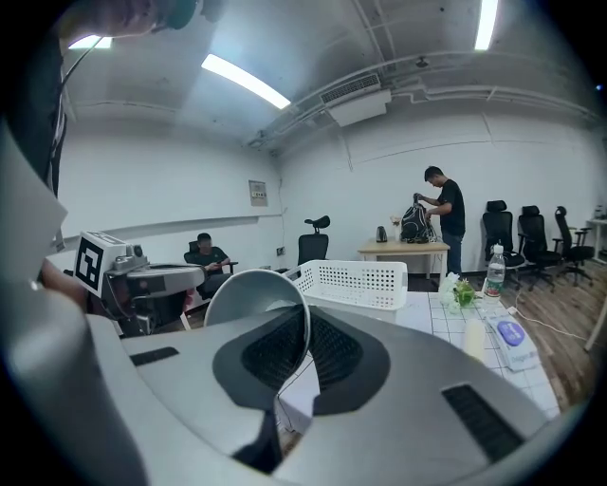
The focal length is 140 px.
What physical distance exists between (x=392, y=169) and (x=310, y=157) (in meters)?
1.700

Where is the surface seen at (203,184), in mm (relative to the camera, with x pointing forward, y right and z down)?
(2082, -1792, -939)

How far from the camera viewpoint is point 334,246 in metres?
2.931

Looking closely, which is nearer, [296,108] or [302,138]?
[296,108]

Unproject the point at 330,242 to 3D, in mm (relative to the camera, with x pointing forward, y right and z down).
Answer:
(2964, 498, 79)

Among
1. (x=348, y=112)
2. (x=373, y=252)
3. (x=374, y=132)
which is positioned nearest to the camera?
(x=373, y=252)

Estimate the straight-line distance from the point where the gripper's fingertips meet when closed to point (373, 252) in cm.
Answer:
166.1

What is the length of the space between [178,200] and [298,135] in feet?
9.010

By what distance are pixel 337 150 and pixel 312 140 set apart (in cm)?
66.7

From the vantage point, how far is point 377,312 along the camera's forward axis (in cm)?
21.8

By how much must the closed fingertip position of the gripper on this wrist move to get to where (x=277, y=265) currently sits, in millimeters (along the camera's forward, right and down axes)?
(3317, -710, 598)

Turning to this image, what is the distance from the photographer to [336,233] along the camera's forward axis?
2858 mm

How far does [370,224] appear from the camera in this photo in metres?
2.454

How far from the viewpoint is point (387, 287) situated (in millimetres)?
424

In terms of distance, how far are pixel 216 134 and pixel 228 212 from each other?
5.280 feet

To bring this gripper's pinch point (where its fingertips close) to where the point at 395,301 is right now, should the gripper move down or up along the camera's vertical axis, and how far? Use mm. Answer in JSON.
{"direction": "down", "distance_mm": 155}

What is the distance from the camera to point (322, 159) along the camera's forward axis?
2.742 meters

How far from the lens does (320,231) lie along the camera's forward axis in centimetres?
304.0

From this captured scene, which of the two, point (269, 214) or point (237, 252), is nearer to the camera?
point (237, 252)

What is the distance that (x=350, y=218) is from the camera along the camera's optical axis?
264.8cm

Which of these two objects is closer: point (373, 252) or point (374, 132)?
point (373, 252)

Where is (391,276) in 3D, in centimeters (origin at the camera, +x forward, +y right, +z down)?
(41.4, 27.1, 12.2)

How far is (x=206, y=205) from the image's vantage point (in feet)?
7.022

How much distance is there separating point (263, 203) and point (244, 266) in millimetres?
1431

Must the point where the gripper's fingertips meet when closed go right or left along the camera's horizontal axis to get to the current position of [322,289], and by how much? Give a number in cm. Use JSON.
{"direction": "right", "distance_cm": 7.5}

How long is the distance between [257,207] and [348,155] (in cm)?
214.3

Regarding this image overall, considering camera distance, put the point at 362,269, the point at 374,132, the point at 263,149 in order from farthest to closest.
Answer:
the point at 263,149, the point at 374,132, the point at 362,269
